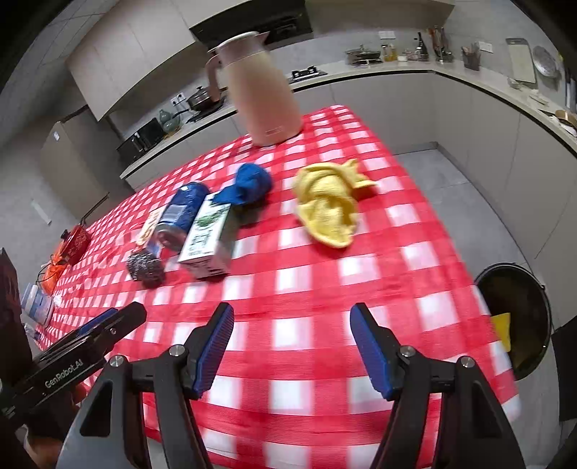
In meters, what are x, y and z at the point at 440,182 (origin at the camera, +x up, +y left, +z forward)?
(0.503, -1.133, 1.346)

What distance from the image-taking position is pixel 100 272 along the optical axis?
40.2cm

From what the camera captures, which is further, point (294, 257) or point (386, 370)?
point (294, 257)

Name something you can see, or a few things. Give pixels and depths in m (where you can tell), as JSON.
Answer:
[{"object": "yellow rag", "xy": [330, 204], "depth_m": 0.220}, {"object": "dark bin", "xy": [519, 318]}]

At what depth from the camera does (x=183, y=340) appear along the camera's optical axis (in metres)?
0.211

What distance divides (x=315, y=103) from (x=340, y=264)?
1.594 m

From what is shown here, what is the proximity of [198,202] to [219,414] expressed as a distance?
277 mm

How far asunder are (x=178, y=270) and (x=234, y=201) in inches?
4.99

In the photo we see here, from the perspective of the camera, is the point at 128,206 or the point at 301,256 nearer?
the point at 301,256

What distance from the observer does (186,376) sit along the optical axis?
0.064 m

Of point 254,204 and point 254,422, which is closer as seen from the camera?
point 254,422

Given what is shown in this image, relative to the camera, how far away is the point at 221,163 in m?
0.479

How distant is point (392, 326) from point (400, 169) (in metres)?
0.218

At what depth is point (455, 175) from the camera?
1.330 meters

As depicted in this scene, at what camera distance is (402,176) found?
258mm

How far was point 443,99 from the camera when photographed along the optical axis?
1.095 meters

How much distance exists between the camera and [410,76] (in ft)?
3.645

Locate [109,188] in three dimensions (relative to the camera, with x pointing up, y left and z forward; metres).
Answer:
(0.619, 1.875, 1.654)
